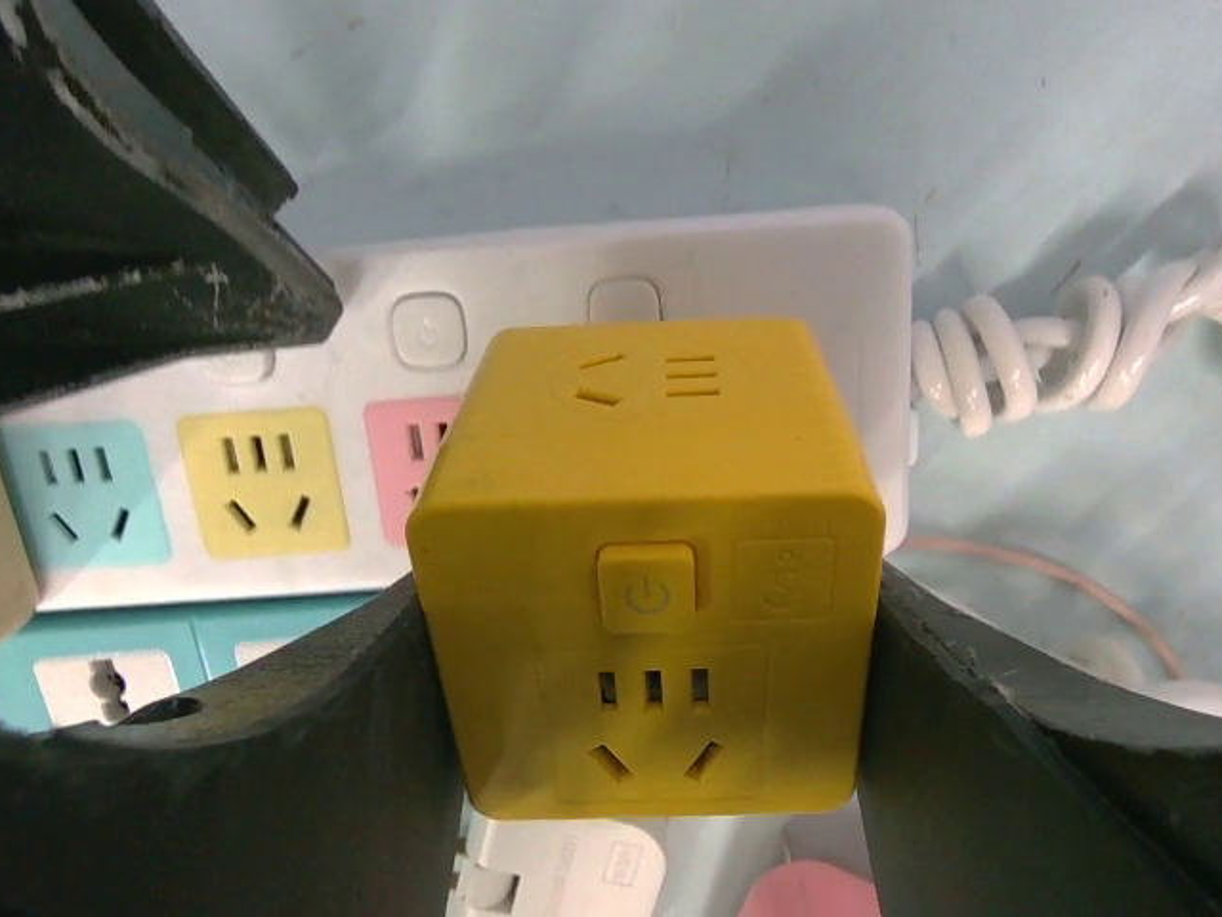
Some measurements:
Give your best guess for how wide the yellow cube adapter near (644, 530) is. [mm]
About 58 millimeters, judging by the image.
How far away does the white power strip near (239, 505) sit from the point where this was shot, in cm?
Roughly 18.3 centimeters.
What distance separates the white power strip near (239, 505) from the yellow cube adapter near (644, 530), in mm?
My estimate is 124 millimeters.
